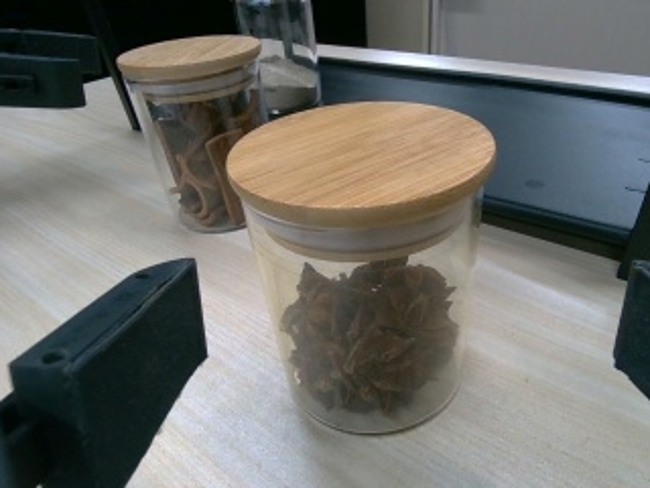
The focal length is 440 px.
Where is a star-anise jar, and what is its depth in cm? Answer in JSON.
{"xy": [360, 175], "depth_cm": 9.8}
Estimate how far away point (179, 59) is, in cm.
19.5
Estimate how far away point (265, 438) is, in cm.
14.1
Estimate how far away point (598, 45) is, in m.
1.428
